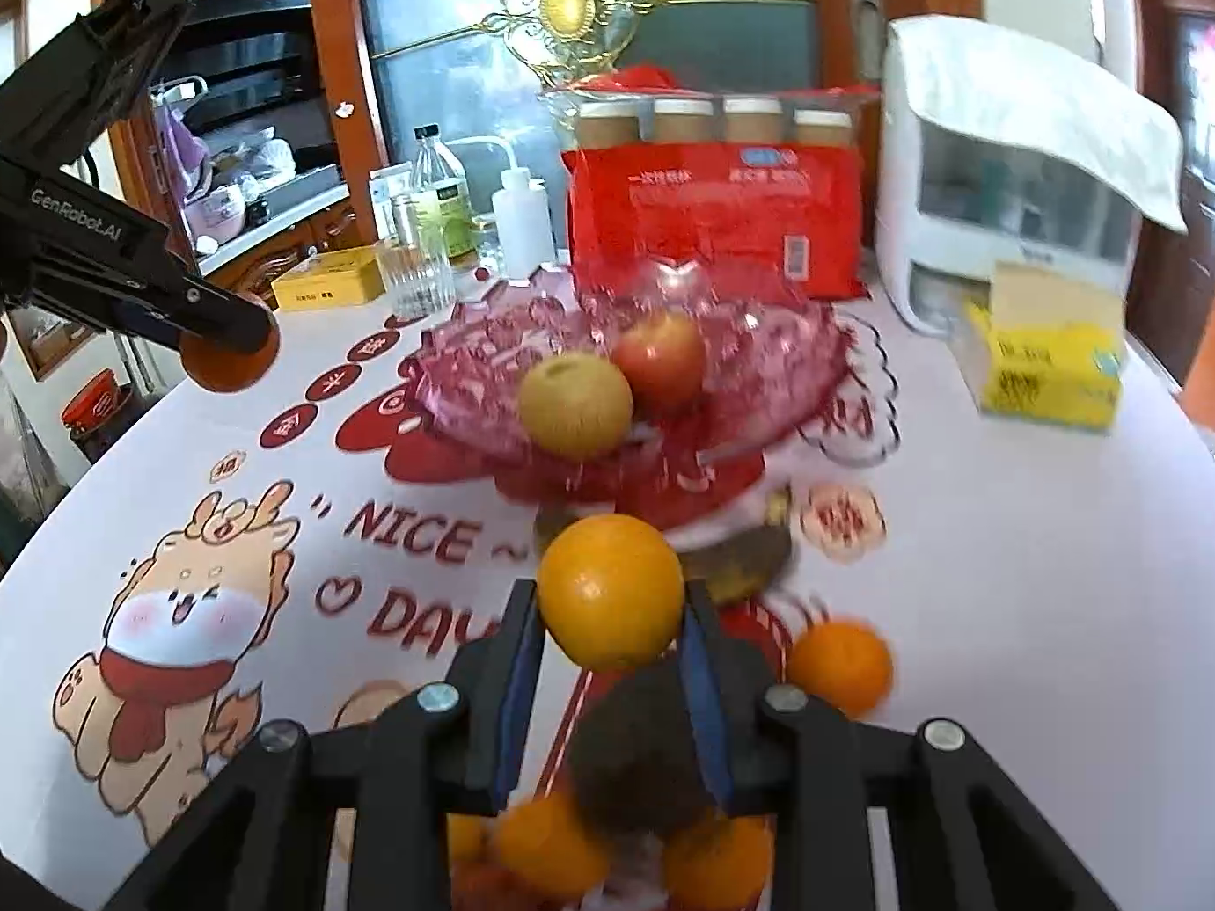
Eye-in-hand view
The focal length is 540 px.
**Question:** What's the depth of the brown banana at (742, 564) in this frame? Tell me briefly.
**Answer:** 0.233 m, roughly.

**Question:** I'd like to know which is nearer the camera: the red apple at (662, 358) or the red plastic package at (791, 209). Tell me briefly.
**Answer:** The red apple is the nearer one.

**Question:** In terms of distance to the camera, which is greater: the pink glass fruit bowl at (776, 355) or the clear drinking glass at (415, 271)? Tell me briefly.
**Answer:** Probably the clear drinking glass.

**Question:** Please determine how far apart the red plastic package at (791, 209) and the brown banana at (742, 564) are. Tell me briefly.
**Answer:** About 0.353 m apart.

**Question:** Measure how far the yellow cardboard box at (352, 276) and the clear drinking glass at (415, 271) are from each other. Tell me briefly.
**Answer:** roughly 0.131 m

